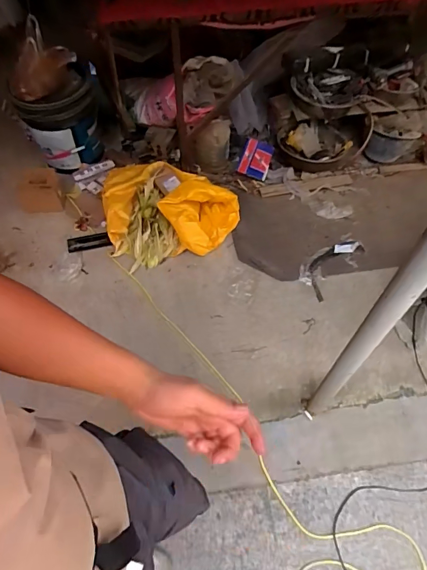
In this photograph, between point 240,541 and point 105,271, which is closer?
point 240,541

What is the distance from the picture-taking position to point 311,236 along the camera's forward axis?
5.876 feet

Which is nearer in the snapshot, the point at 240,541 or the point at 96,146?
the point at 240,541

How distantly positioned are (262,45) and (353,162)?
690 mm

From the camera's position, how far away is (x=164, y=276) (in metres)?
1.75

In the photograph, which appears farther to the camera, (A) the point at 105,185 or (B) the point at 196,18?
(A) the point at 105,185

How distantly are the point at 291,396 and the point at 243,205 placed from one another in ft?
2.99

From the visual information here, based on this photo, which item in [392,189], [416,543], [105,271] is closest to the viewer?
[416,543]

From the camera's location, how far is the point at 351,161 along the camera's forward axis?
196.0cm

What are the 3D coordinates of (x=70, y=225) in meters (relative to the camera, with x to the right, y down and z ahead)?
(-0.670, -0.281, 1.866)

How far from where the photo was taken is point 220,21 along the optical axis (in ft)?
4.36

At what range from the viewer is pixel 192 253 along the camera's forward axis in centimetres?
175.8

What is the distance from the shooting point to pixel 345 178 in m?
1.97

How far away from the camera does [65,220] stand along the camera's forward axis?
188.6 centimetres

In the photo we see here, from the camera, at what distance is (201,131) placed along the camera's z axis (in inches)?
72.24

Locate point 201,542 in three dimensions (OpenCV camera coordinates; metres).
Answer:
(-0.039, 0.832, 1.284)

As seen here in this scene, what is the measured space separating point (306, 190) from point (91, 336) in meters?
1.65

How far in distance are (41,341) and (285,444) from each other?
117.5 cm

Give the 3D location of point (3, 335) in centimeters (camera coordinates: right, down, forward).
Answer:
(-22.1, 5.3, 42.0)

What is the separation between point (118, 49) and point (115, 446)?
2173 mm

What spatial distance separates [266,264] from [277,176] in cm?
49.9

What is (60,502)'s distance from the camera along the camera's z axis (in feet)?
1.19

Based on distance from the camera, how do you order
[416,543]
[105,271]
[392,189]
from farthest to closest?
1. [392,189]
2. [105,271]
3. [416,543]
